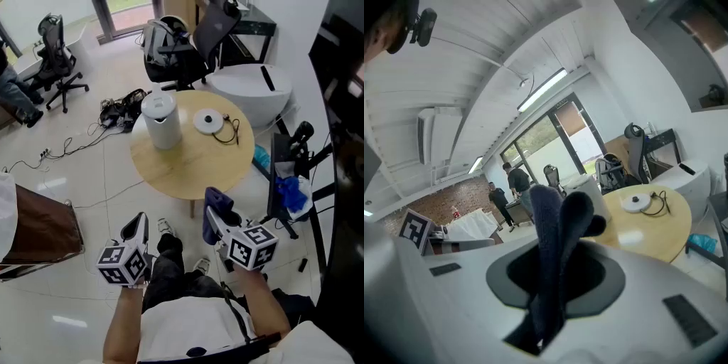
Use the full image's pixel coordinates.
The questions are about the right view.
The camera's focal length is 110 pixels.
Q1. Can you tell me whether the surface at [622, 248] or the surface at [617, 157] is closer to the camera? Reply in plain English.
A1. The surface at [622, 248] is nearer the lens.

Q2. Depth of the surface at [643, 196] from the viewer? Reply in plain English.
A2. The camera is 40.2 centimeters from the surface at [643, 196].

Q3. Is the surface at [470, 122] farther from the camera than the surface at [638, 112], or is it the other way around? Reply in plain English.
A3. My answer is the surface at [470, 122].

Q4. What depth would a depth sensor at the camera report for the surface at [618, 225]? Reply in plain English.
A4. I'd estimate 38.0 centimeters.

Q5. camera to the surface at [656, 180] distance pls
Reply in plain English.
A5. About 74.5 centimeters.

Q6. Taking depth into account, what's the distance between the surface at [638, 112] and the surface at [617, 157]? Reply in plain English.
A6. 114.1 centimeters

Q7. Kindly provide the distance between the surface at [470, 122] and the surface at [656, 180]. Reply in plain English.
A7. Somewhere around 339.1 centimeters.

